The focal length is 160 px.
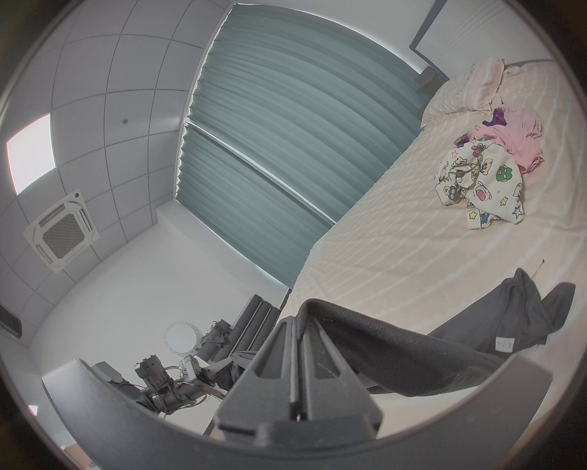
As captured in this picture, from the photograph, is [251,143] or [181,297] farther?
[181,297]

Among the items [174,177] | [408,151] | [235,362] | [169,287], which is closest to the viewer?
[235,362]

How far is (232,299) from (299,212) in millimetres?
1838

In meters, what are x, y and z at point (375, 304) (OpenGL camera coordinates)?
(0.251, -0.208, -0.425)

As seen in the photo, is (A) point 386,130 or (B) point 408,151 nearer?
(B) point 408,151

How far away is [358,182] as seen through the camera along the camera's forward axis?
1537 millimetres

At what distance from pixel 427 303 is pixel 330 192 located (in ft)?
5.128

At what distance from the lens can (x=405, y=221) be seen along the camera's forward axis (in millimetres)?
534

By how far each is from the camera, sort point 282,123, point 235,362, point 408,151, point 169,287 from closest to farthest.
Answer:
1. point 235,362
2. point 408,151
3. point 282,123
4. point 169,287

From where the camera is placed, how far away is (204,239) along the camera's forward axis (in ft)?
8.454

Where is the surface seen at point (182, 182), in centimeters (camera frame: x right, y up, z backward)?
(-198.7, 94.4, -240.8)

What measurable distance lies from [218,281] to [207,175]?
1.755 m

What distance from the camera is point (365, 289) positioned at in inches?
20.27

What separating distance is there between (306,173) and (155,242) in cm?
288.6

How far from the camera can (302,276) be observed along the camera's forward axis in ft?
4.180

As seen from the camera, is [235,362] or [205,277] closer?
[235,362]

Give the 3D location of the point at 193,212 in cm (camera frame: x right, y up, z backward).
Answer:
(-188.2, 43.7, -269.4)

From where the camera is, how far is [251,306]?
231.8 cm

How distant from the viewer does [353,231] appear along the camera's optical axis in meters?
0.974

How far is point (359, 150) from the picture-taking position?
53.74 inches

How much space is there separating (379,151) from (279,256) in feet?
6.421

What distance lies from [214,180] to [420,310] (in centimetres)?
257.2

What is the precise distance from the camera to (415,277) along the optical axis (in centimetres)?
35.2
